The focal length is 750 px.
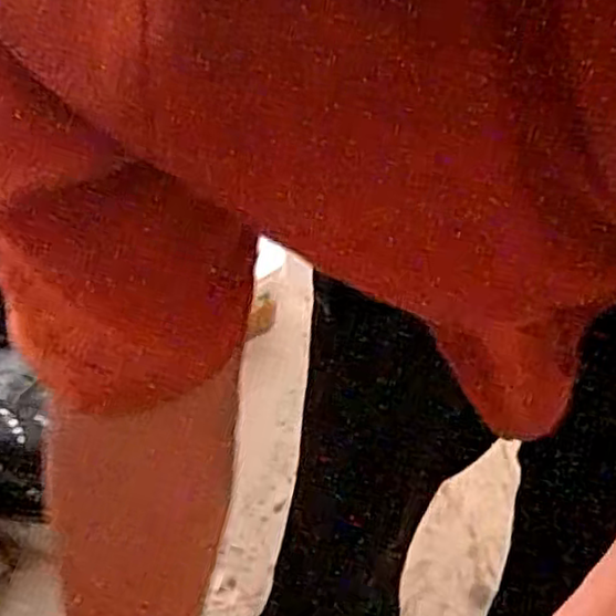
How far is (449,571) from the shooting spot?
1.17m

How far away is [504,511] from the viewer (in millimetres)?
1230

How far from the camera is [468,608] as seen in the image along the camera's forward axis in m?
1.13

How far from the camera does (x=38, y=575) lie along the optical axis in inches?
43.92
